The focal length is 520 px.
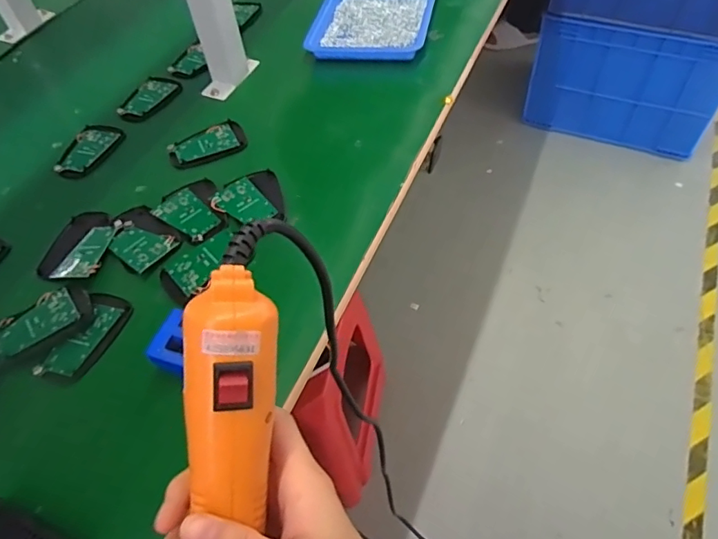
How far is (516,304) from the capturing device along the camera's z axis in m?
1.331

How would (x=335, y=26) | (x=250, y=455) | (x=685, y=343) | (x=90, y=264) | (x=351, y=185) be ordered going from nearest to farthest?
(x=250, y=455), (x=90, y=264), (x=335, y=26), (x=351, y=185), (x=685, y=343)

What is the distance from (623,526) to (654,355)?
1.318 ft

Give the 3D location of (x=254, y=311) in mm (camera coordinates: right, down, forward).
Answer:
(-45, 18, 222)

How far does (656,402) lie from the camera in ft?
3.800

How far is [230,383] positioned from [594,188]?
164.2cm

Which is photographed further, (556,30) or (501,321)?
(556,30)

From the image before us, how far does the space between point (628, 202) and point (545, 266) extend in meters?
0.399

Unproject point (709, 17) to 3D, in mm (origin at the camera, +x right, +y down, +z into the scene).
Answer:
(913, -656, 1345)

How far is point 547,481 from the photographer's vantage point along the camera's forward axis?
1099mm

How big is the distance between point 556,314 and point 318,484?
1.203 m

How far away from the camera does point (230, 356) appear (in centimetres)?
21.2

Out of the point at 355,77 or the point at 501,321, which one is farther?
the point at 501,321

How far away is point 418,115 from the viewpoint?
911 mm

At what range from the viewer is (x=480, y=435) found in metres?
1.157

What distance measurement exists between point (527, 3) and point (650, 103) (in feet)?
2.959

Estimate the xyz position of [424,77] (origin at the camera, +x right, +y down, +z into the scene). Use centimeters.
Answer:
(11.2, -32.7, 88.0)

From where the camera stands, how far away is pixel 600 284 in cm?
138.1

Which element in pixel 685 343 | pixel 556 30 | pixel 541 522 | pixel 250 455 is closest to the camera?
pixel 250 455

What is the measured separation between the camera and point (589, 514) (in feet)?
3.438

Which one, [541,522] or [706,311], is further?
[706,311]

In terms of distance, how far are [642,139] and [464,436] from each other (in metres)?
1.113

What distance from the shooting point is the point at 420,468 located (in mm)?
1124
